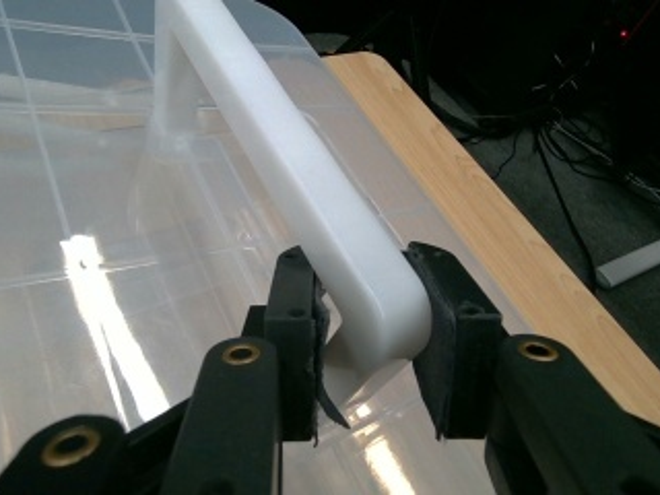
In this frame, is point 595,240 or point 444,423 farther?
point 595,240

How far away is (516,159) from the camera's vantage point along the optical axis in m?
1.58

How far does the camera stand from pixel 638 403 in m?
0.36

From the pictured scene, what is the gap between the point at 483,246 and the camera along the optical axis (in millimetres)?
423

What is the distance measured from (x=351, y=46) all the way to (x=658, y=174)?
1250 millimetres

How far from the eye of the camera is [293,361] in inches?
2.97

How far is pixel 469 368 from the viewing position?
3.00 inches

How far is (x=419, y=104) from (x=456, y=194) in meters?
0.14

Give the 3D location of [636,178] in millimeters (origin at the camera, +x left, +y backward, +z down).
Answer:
(-1124, -1642, -254)

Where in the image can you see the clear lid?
(15, 238)

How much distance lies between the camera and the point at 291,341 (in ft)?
0.25

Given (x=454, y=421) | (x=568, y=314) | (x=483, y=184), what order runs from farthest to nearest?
(x=483, y=184), (x=568, y=314), (x=454, y=421)

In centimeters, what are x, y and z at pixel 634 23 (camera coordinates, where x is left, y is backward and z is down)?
(-108.7, -159.6, -80.0)

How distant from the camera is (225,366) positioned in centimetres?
6.7

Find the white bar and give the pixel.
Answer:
(252, 114)

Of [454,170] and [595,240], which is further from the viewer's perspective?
[595,240]

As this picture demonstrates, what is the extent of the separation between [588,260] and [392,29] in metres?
0.94

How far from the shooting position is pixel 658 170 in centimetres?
169.3

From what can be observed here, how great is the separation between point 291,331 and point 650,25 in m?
2.01
